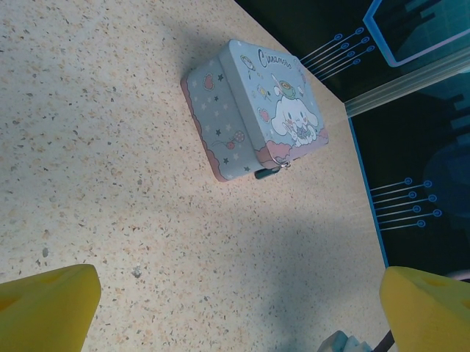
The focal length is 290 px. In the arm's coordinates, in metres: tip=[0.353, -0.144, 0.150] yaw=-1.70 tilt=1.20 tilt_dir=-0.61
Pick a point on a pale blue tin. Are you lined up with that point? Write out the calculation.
Pale blue tin: at (249, 111)
Going straight down, the gripper lands at: (67, 300)
Gap right in the picture ≈ 0.086 m
Gap up in the picture ≈ 0.166 m
Picture right, in the arm's axes = (cos(yaw), sin(yaw)) = (cos(-1.70), sin(-1.70)) = (-0.129, -0.992)
Picture up, in the arm's axes = (-sin(yaw), cos(yaw)) = (0.992, -0.129)
Move = gap right × picture right + gap up × picture up = 0.086 × (-0.129, -0.992) + 0.166 × (0.992, -0.129) = (0.154, -0.107) m
Goal = tip + move = (0.353, -0.144) + (0.154, -0.107) = (0.507, -0.251) m
Distance to move = √(0.154² + (-0.107)²) = 0.188 m
Lined up (within 0.02 m)? 0.188 ≥ 0.02, so no
